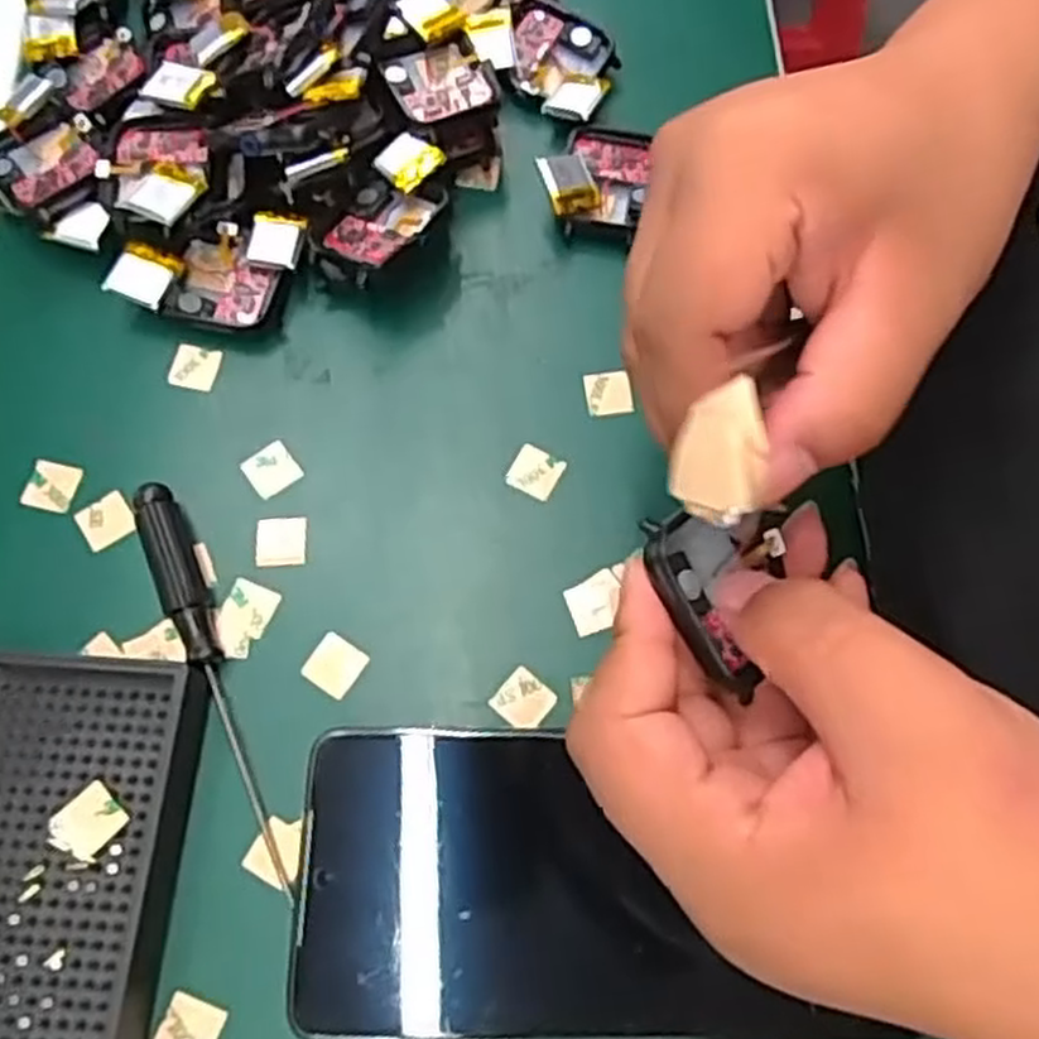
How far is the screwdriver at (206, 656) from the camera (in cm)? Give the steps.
Edge pixels: (148, 482), (285, 891)
Actual size across the view ~ 12.7 cm
Apparent size = sqrt((285 - 148)**2 + (891 - 482)**2) = 431 px
Focal length ~ 980 px
Depth = focal length * actual size / apparent size = 980 * 12.7 / 431 = 28.9 cm
